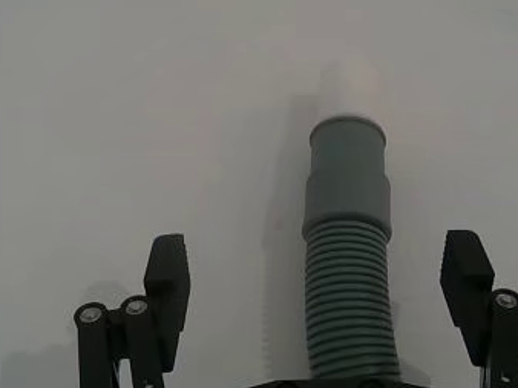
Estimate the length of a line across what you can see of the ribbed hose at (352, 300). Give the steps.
Actual size ~ 2.1 cm
Edges: (305, 305), (387, 297)
Size in the image = sqrt((387 - 305)**2 + (305 - 297)**2) = 82 px
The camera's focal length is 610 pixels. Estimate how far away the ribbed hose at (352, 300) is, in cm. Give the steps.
Depth = focal length * actual size / size in the image = 610 * 2.1 / 82 = 15.6 cm
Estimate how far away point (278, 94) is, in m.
0.234
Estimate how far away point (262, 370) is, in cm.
17.5
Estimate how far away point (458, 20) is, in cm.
25.0
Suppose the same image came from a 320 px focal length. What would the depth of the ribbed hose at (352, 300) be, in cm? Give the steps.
Depth = focal length * actual size / size in the image = 320 * 2.1 / 82 = 8.2 cm
